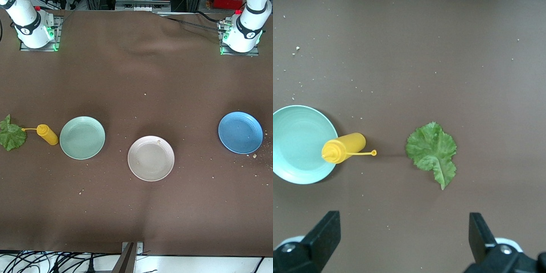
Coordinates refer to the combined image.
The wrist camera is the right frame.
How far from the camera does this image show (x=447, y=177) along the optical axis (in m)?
0.553

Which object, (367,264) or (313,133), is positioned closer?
(313,133)

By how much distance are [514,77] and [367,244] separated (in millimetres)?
579

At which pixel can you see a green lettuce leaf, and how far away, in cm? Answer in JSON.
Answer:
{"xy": [432, 150], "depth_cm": 54.6}

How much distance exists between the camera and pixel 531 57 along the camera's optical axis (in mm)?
508

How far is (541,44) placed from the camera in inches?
19.78

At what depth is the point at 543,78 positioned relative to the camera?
512 mm

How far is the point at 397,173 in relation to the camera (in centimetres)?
57.1

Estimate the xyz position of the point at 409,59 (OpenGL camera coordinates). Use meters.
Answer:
(0.001, 0.186, -0.531)

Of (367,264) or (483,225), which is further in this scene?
(367,264)

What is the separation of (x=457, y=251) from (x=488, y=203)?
0.517ft

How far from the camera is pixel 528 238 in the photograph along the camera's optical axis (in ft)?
1.855

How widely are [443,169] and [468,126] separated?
12.7 centimetres

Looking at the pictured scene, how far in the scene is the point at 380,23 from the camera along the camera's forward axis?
0.526 metres

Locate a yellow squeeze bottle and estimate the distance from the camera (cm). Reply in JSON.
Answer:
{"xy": [343, 148], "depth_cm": 42.5}

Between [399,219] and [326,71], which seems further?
[399,219]

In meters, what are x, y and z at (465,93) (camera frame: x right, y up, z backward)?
(0.137, 0.105, -0.531)

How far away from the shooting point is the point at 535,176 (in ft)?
1.782

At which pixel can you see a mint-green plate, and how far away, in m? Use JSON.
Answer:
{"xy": [292, 143], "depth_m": 0.577}

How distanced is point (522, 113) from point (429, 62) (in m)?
0.261
